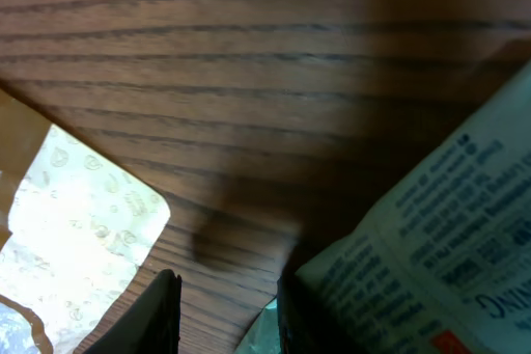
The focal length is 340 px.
remaining stroke from the fingertips to the packet at (x=36, y=223)	0.022 m
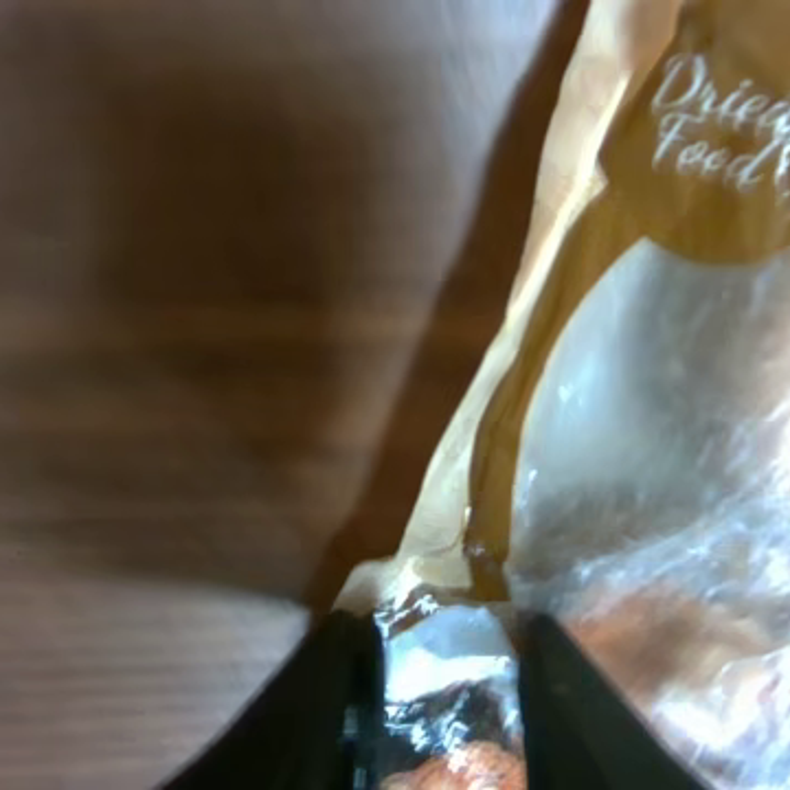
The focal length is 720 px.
remaining stroke from the fingertips to the packet at (x=784, y=470)	0.017 m
